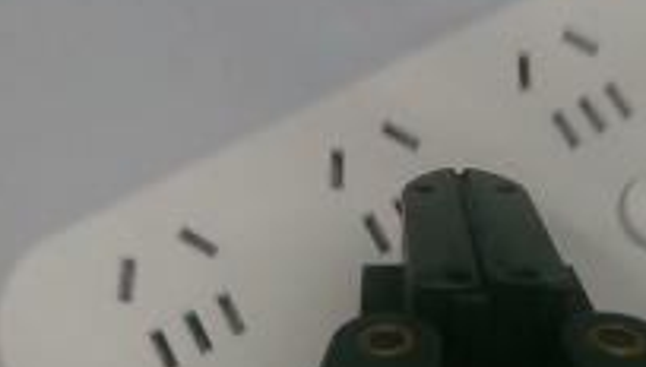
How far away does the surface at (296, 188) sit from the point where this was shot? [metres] 0.128 m
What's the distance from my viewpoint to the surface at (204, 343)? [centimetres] 12.1 cm
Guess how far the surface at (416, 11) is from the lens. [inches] 6.9 in
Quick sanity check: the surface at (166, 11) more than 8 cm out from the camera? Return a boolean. true
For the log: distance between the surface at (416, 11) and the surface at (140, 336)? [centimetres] 10.4 cm
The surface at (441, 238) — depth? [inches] 3.3 in
